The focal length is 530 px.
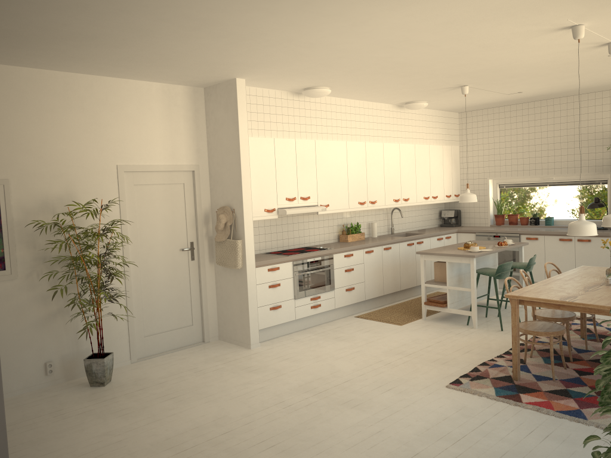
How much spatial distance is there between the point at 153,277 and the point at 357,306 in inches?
111

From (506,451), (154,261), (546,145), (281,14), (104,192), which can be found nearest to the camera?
(506,451)

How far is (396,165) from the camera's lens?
795 cm

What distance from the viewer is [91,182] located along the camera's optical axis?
512cm

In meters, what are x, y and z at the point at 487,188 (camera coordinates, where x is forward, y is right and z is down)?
(8.89, 3.06, -0.61)

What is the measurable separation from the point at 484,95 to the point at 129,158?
4887 mm

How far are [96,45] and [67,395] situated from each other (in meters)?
2.97

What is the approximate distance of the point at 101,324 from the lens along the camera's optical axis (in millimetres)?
4866

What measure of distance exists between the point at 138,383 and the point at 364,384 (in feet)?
6.76

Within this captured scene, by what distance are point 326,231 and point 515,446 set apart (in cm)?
437

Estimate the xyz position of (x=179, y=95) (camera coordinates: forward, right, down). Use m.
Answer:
(5.77, -1.37, -1.42)

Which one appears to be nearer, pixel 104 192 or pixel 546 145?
pixel 104 192

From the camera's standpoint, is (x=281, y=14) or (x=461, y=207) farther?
(x=461, y=207)

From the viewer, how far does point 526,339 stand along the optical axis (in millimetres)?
4787

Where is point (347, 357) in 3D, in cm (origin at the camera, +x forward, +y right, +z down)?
(530, 42, 133)

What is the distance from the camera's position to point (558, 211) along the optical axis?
27.1 ft

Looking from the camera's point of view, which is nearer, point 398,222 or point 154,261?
point 154,261

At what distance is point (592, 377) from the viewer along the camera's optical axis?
4.44 metres

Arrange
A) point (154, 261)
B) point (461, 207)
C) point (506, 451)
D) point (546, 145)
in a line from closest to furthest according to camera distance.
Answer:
point (506, 451) → point (154, 261) → point (546, 145) → point (461, 207)

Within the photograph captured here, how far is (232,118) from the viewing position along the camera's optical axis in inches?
222

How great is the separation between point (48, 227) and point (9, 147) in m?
0.77

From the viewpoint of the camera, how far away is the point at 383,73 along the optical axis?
18.5ft

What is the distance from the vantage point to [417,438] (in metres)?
3.55
